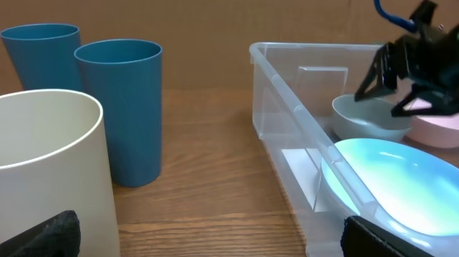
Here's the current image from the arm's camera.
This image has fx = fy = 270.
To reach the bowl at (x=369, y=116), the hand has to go right.
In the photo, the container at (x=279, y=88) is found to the right of the gripper.
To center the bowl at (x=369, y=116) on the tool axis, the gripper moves 254 mm right and 99 mm down.
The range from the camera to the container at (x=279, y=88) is 292 mm.
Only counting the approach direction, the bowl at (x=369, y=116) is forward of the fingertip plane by 329 mm.
